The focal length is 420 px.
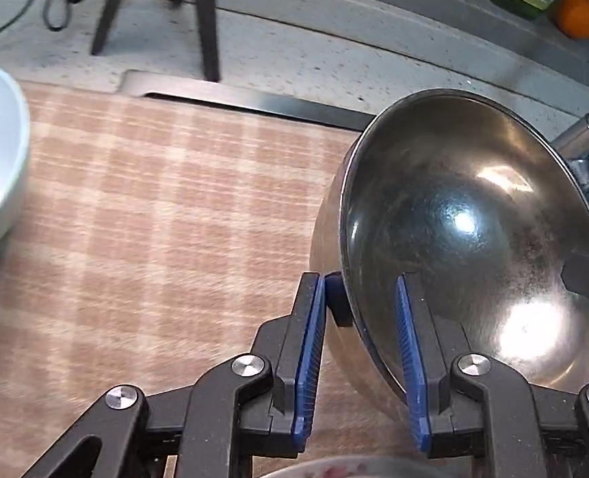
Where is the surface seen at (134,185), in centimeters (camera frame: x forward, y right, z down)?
(24.1, -9.8, -2.9)

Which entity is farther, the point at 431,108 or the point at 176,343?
the point at 176,343

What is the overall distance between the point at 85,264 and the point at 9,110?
0.094 meters

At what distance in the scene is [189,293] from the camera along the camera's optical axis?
230mm

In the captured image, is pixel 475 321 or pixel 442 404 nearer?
pixel 442 404

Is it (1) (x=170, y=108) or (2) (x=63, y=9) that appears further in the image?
(2) (x=63, y=9)

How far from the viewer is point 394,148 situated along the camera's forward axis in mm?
159

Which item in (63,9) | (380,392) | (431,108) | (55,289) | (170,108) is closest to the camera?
(380,392)

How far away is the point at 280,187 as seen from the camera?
271 millimetres

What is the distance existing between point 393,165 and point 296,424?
0.115 metres

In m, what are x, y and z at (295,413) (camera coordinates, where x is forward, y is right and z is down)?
(0.077, -0.001, 0.034)

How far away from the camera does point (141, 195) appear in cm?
24.1

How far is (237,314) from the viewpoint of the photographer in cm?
23.4

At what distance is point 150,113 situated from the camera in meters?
0.263

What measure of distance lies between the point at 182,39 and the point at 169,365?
266mm

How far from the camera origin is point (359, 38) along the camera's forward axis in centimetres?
38.3

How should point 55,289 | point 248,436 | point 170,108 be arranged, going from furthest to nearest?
point 170,108
point 55,289
point 248,436

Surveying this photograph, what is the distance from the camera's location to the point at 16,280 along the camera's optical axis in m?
0.200

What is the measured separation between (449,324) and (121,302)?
0.180 meters

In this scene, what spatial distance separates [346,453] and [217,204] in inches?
6.56

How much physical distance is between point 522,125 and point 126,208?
0.218m

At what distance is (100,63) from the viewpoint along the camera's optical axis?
11.66 inches

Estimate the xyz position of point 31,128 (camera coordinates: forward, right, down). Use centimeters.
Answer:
(23.0, -17.6, -6.3)
